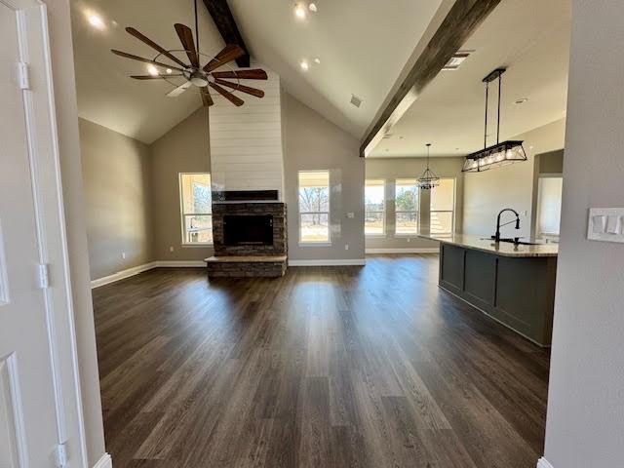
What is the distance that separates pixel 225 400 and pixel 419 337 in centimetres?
194

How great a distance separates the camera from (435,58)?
2.42 m

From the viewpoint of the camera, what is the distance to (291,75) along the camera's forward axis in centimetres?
547

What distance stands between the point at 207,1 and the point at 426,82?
3.45 metres

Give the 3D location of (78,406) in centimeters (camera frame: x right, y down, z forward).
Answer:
(-101, 74, 121)

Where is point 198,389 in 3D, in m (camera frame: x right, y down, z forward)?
(-0.84, 1.15, 2.08)

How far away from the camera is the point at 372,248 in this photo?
28.2 ft

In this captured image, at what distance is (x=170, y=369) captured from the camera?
2361 mm

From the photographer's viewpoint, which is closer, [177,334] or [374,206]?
[177,334]

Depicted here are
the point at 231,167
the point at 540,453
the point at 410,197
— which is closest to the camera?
the point at 540,453

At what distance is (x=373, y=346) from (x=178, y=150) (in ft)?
21.2

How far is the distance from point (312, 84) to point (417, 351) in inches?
187

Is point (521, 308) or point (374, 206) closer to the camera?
point (521, 308)

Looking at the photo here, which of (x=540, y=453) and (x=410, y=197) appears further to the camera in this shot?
(x=410, y=197)

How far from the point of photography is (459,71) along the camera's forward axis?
3.01 meters

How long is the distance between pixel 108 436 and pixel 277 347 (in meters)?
1.37

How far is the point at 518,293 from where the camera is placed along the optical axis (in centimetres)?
299

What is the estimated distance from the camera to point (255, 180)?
6086mm

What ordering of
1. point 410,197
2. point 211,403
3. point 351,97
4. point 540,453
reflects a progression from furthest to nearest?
point 410,197
point 351,97
point 211,403
point 540,453

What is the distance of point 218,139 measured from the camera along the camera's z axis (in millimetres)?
6059

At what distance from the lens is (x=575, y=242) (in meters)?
1.16

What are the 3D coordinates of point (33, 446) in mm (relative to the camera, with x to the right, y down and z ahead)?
(-1072, 817, 1080)

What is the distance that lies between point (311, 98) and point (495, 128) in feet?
11.9
